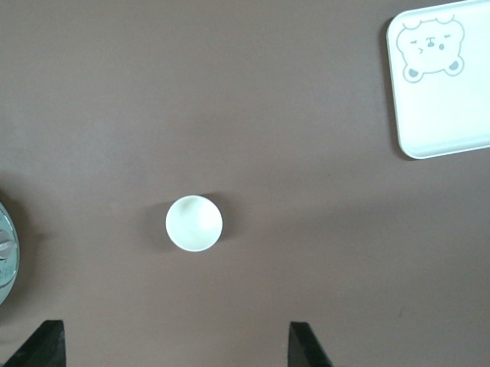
For someone being photographed and looking back at this camera, is the tray at <449, 51> on their left or right? Return JSON. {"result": "left"}
With sorted(objs, key=lambda o: o.x), would the tray at <449, 51> appear after or before a detection at the image's centre column? Return JSON. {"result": "after"}
